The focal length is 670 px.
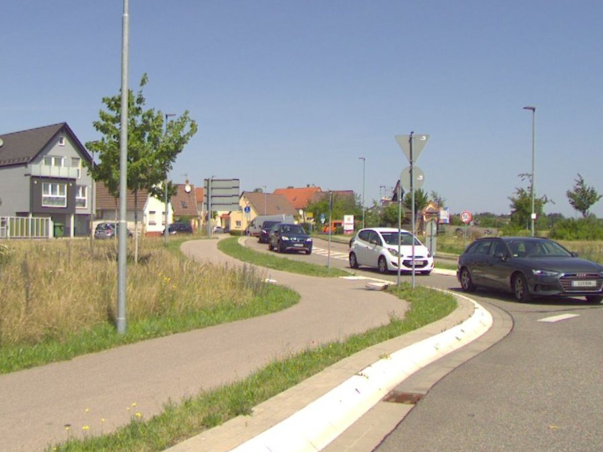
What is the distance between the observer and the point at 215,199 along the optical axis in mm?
64404

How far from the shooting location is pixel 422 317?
10.7 metres

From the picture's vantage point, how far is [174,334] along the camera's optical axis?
32.1 ft

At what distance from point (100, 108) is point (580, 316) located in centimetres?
1492

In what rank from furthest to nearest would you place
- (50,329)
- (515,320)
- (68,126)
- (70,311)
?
(68,126), (515,320), (70,311), (50,329)

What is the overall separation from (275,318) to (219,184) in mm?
53200

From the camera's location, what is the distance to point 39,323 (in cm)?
853

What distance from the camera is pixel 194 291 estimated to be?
40.5ft

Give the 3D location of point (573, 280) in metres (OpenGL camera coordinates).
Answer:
(5.54, -1.11, -15.53)

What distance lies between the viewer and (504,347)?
943 cm

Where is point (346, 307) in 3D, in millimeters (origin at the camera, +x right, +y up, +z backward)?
(867, -1610, -14184)

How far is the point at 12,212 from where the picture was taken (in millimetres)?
59877

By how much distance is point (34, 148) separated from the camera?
196 ft

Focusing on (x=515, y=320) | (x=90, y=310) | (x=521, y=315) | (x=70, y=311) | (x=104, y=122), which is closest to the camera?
(x=70, y=311)

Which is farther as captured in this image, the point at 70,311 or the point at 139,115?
the point at 139,115

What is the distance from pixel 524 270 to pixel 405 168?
3.51 m

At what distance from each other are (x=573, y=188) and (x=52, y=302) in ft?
243

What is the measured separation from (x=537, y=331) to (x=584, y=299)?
6.21 m

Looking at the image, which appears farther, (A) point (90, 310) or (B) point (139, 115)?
(B) point (139, 115)

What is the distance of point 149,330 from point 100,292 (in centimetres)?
143

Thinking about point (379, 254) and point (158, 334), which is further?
point (379, 254)

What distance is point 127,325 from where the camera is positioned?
9.62 metres

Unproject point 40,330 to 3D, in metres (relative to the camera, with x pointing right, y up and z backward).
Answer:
(-3.45, -1.35, -8.42)
